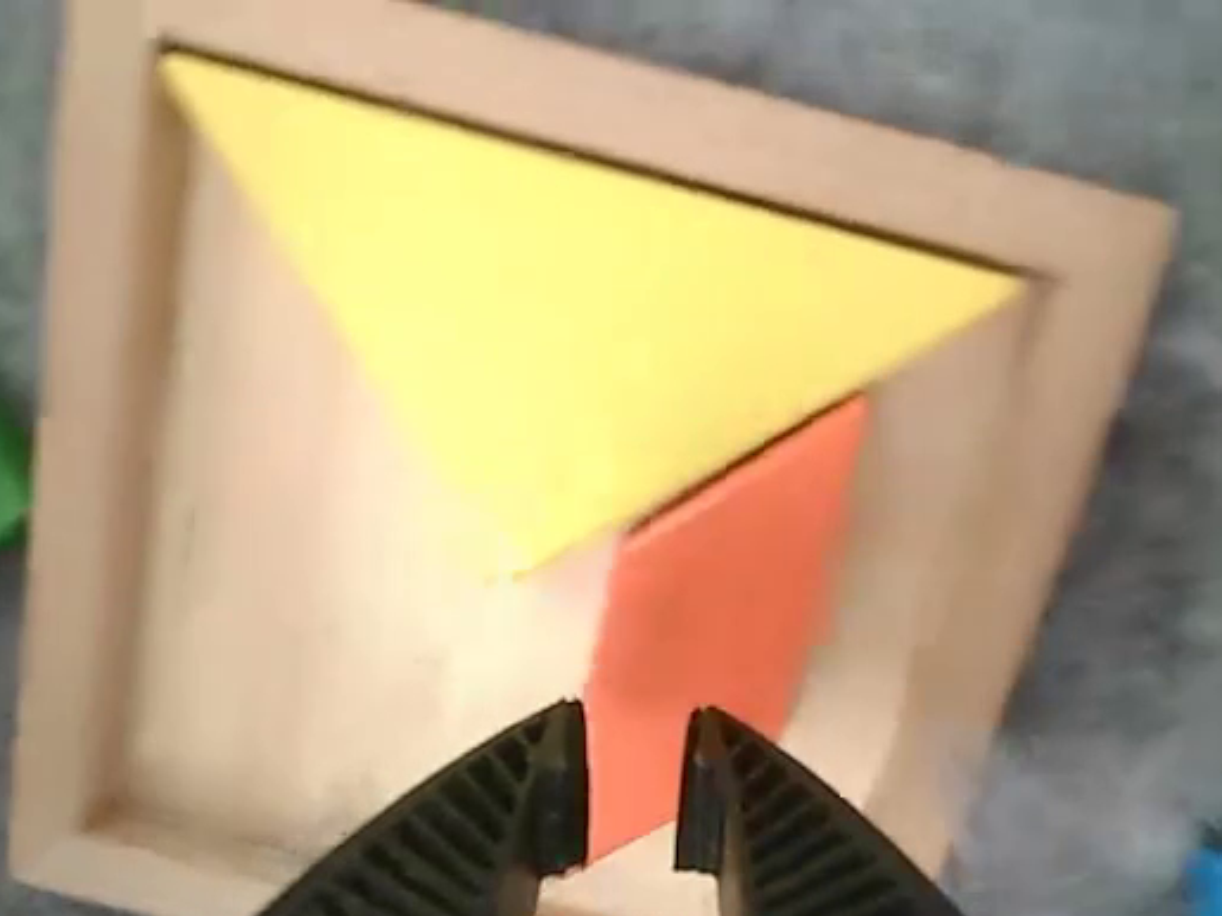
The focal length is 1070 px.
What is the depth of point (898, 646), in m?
0.14
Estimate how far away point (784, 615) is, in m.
0.13
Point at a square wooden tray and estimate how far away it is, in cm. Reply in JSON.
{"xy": [236, 646], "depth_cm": 14.4}
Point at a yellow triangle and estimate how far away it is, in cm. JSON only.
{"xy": [584, 333], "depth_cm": 12.3}
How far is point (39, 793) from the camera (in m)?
0.14
